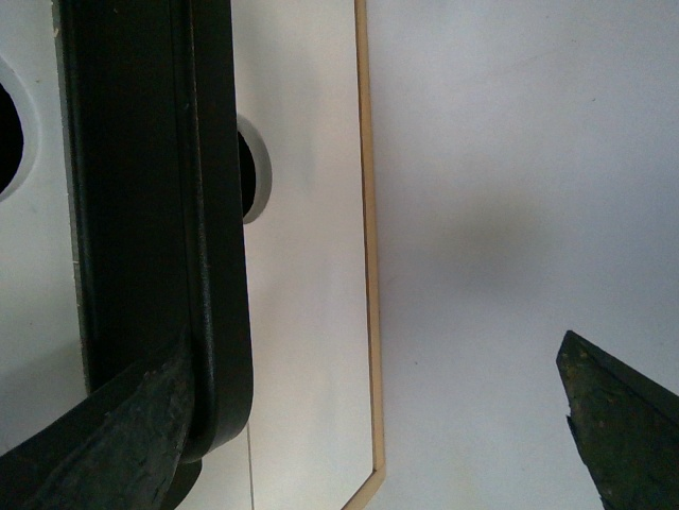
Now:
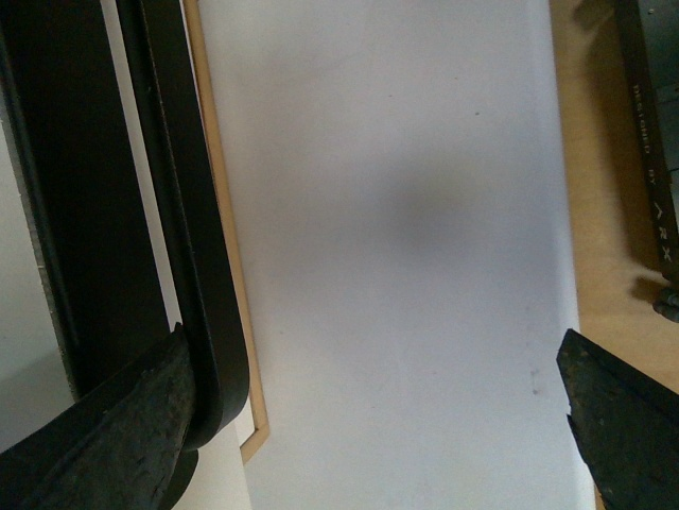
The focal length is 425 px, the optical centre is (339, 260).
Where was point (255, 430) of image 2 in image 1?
[373, 471]
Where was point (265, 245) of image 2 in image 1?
[410, 262]
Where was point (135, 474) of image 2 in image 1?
on the gripper
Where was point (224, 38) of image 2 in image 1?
[392, 33]
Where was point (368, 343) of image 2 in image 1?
[526, 391]
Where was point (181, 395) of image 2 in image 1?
on the gripper
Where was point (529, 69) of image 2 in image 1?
out of view
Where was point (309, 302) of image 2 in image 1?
[455, 332]
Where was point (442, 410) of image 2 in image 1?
hidden
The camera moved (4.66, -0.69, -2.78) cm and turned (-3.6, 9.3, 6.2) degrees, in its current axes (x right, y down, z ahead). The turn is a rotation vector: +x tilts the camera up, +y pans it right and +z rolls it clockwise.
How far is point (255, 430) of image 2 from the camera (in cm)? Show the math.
In image 1: (373, 471)
Lens distortion: small
Corrected for the turn = (373, 471) rotated by (3.6, -9.3, -6.2) degrees = (324, 437)
Shift in x = 324 − 255 = 69 px
Pixels from centre = 324 − 339 = -15 px
Depth = (focal length × move right − pixels from centre × move ahead) ÷ shift = (425 × 4.66 − (-15) × (-2.78)) ÷ 69 = (1980.5 − 41.7) ÷ 69 = 1938.8 ÷ 69 = 28.1 cm
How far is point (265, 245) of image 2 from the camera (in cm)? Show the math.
In image 1: (410, 262)
Lens distortion: small
Corrected for the turn = (410, 262) rotated by (3.6, -9.3, -6.2) degrees = (339, 232)
Shift in x = 339 − 265 = 74 px
Pixels from centre = 339 − 339 = 0 px
Depth = (focal length × move right − pixels from centre × move ahead) ÷ shift = (425 × 4.66 − 0 × (-2.78)) ÷ 74 = (1980.5 − 0) ÷ 74 = 1980.5 ÷ 74 = 26.8 cm
